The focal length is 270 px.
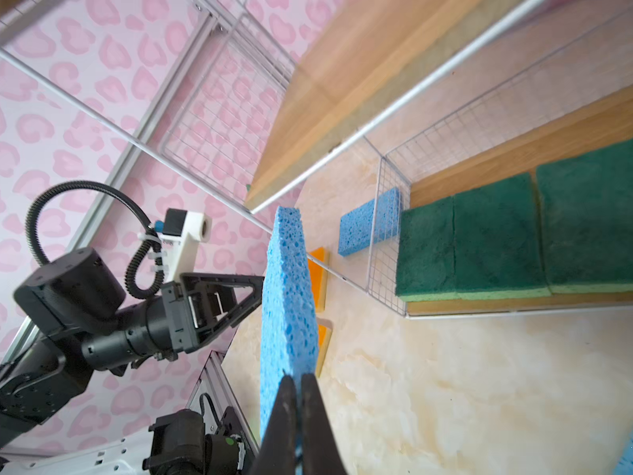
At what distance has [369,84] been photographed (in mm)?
125

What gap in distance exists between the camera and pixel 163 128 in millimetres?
614

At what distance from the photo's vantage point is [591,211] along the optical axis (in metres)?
0.231

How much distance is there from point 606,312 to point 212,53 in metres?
0.818

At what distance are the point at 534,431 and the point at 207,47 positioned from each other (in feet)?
2.797

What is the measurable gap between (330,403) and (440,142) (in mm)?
399

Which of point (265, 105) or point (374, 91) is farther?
point (265, 105)

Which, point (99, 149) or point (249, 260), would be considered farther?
point (249, 260)

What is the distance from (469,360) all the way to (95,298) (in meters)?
0.371

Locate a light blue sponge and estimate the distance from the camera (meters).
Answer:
(289, 296), 0.120 meters

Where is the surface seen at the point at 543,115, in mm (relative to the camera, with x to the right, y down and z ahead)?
(262, -132, 331)

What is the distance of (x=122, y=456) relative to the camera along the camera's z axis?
34.8 cm

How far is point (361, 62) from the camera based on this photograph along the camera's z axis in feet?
0.472

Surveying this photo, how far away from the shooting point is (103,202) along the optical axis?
21.24 inches

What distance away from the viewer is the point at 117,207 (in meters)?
0.580

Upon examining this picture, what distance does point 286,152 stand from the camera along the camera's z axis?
0.588 ft

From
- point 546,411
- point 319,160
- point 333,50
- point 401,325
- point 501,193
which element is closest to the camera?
point 319,160

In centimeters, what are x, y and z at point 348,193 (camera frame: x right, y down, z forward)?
(6.4, -8.6, 56.5)
